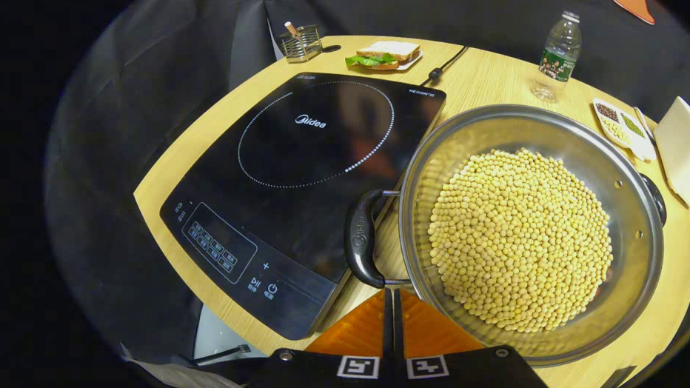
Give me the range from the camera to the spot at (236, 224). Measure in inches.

8.2

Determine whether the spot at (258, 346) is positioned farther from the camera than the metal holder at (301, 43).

Nope.

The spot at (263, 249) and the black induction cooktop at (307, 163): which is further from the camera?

black induction cooktop at (307, 163)

